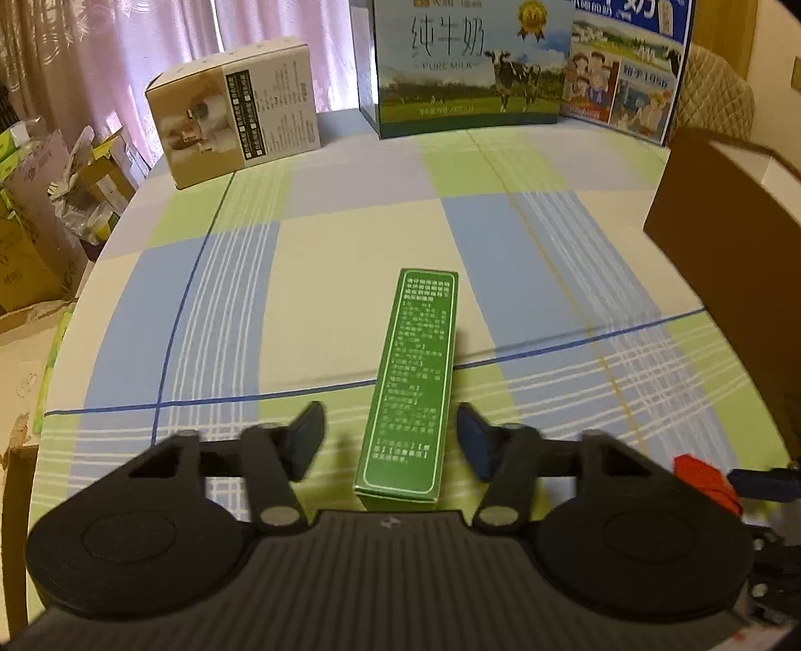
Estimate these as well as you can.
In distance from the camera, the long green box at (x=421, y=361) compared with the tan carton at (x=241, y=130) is closer.
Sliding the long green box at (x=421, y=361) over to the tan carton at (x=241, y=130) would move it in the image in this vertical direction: up.
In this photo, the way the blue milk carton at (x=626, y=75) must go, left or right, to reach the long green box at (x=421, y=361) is left.
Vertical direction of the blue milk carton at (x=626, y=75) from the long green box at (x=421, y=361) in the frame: up
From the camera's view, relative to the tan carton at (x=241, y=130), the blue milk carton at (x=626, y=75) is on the right.
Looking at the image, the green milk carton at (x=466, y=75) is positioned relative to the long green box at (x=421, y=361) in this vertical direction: up.
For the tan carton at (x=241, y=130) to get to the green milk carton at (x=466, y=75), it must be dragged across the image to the right.
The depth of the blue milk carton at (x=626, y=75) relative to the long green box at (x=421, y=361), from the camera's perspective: farther.
